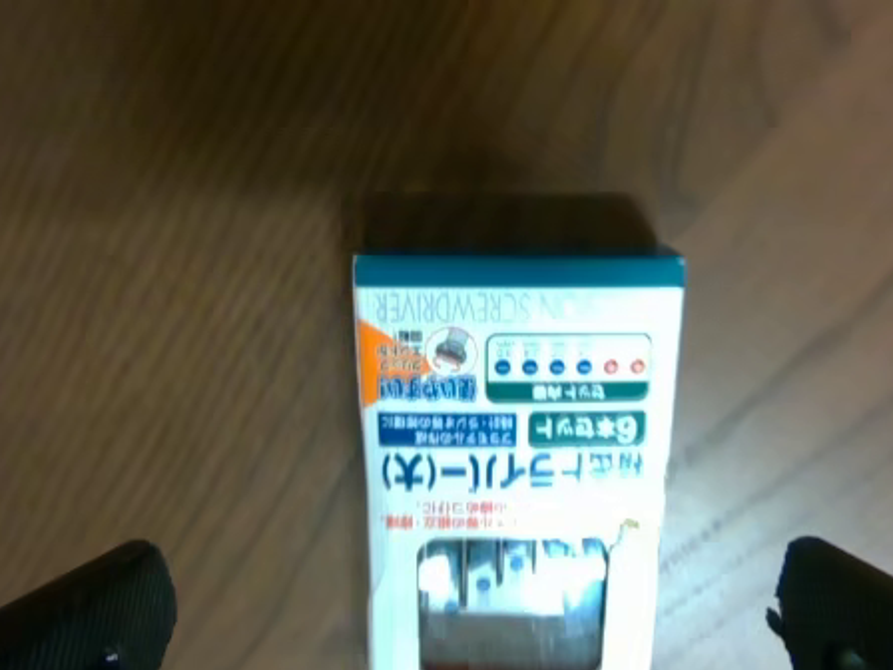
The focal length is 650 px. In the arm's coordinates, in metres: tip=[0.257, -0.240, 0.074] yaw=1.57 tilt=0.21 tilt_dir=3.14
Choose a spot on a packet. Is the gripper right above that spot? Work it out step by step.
Packet: at (511, 479)
Going straight down, the gripper lands at: (463, 451)
Error right in the picture ≈ 0.011 m
Error up in the picture ≈ -0.008 m
Picture right, in the arm's axes = (cos(yaw), sin(yaw)) = (cos(1.57), sin(1.57)) = (0.001, 1.000)
Picture up, in the arm's axes = (-sin(yaw), cos(yaw)) = (-1.000, 0.001)
Move = error right · picture right + error up · picture up = 0.011 · (0.001, 1.000) + (-0.008) · (-1.000, 0.001) = (0.008, 0.011) m
Target = tip + move = (0.257, -0.240) + (0.008, 0.011) = (0.265, -0.229) m
Distance to move = √(0.008² + 0.011²) = 0.014 m
Lined up (within 0.02 m)? 0.014 < 0.02, so yes
